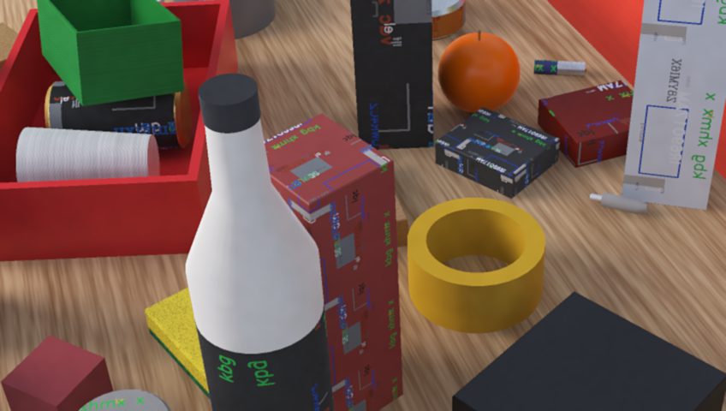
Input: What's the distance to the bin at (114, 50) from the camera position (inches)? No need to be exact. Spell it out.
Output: Thirty-eight inches
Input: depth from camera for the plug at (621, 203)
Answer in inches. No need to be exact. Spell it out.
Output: Thirty-eight inches
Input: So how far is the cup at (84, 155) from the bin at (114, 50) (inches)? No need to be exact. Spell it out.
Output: Four inches
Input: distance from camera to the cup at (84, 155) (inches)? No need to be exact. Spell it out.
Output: Thirty-seven inches
